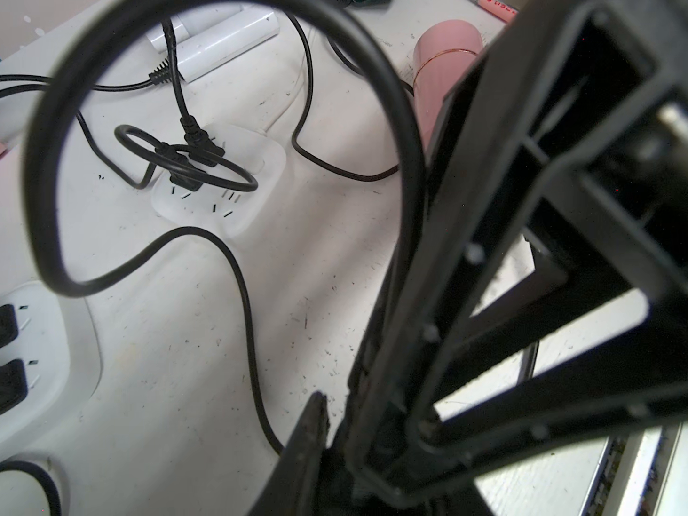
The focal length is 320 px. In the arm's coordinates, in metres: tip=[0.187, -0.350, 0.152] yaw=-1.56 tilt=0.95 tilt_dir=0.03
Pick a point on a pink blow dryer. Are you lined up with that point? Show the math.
Pink blow dryer: pixel (446, 54)
Going straight down, the gripper lands at: (368, 406)
Error right in the picture ≈ 0.067 m
Error up in the picture ≈ 0.244 m
Picture right, in the arm's axes = (cos(yaw), sin(yaw)) = (cos(-1.56), sin(-1.56)) = (0.011, -1.000)
Picture up, in the arm's axes = (-sin(yaw), cos(yaw)) = (1.000, 0.011)
Move = error right × picture right + error up × picture up = 0.067 × (0.011, -1.000) + 0.244 × (1.000, 0.011) = (0.245, -0.064) m
New position = tip + move = (0.187, -0.350) + (0.245, -0.064) = (0.432, -0.414) m
Distance to move = √(0.245² + (-0.064)²) = 0.253 m
Lined up (within 0.02 m)? 0.253 ≥ 0.02, so no
